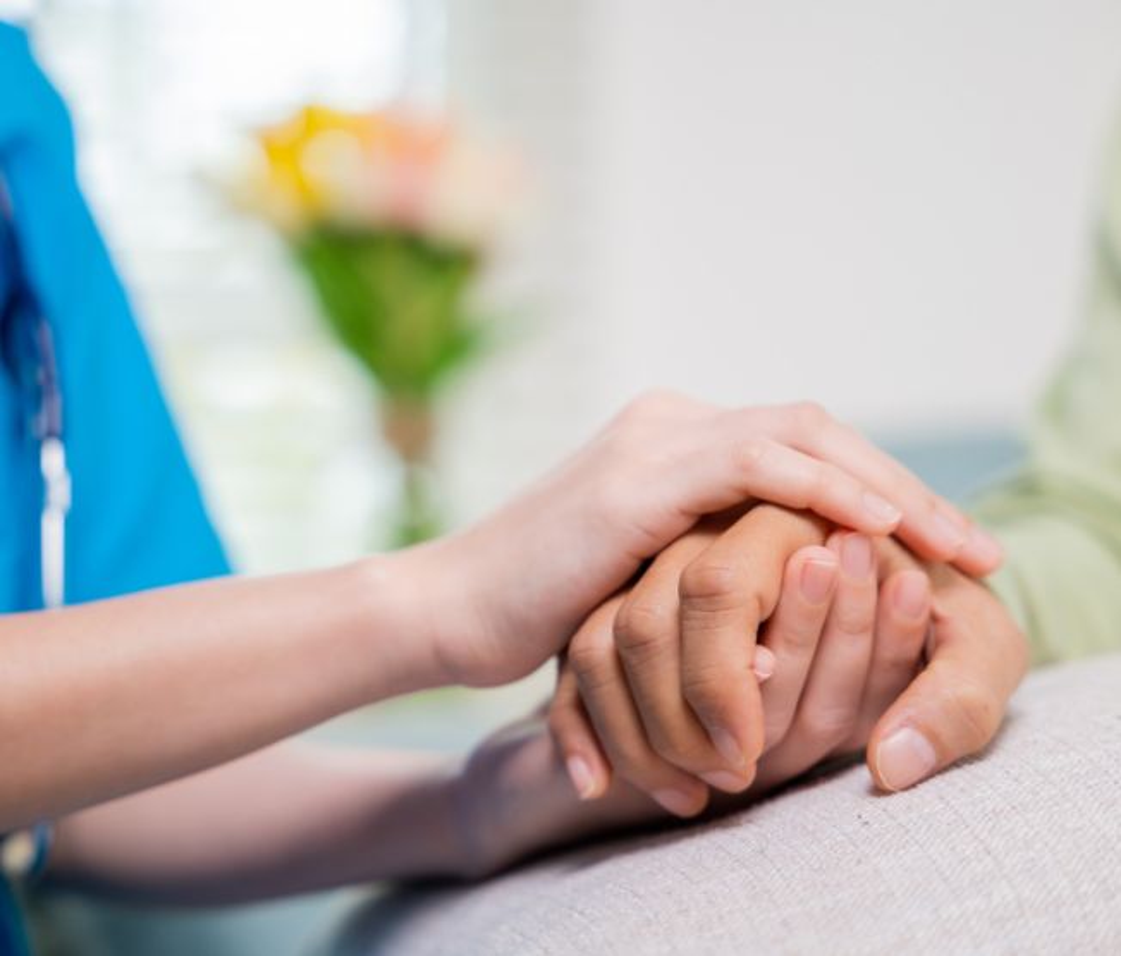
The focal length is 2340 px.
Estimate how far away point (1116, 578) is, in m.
1.13
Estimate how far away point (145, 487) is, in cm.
116.3
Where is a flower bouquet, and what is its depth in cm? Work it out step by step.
Position in the image: (391, 258)
Endpoints: (356, 114), (439, 530)
Size in pixels = √((439 − 356)² + (530 − 114)²) = 424 px
Actual size ≈ 38.0 cm
Distance from the camera = focal length × actual size ÷ size in pixels = 2340 × 38.0 ÷ 424 = 209.7 cm
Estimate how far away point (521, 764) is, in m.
0.98
